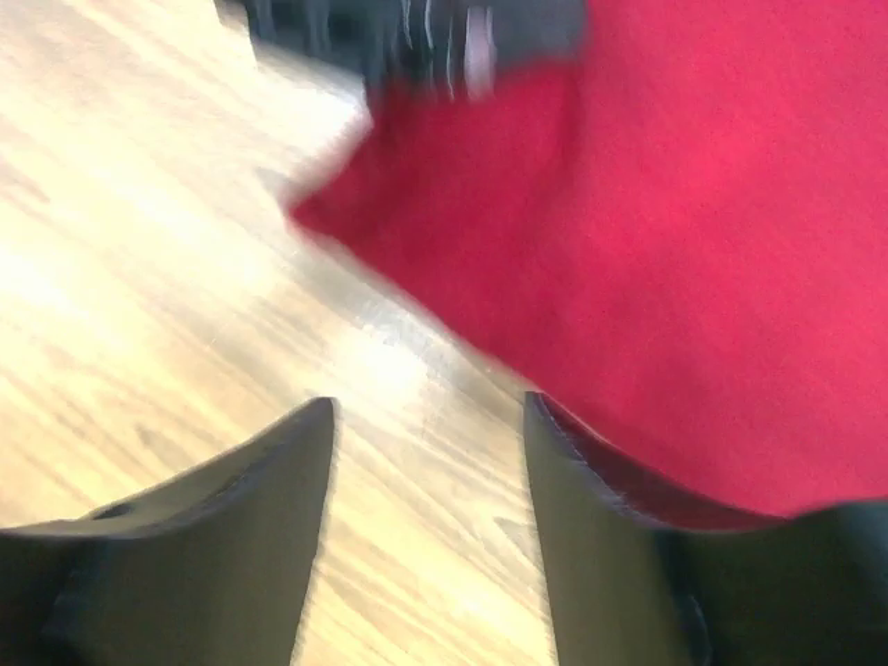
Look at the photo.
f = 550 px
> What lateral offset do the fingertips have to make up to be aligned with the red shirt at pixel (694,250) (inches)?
Right: 3.7 inches.
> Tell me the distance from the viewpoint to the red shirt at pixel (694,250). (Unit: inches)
7.7 inches.
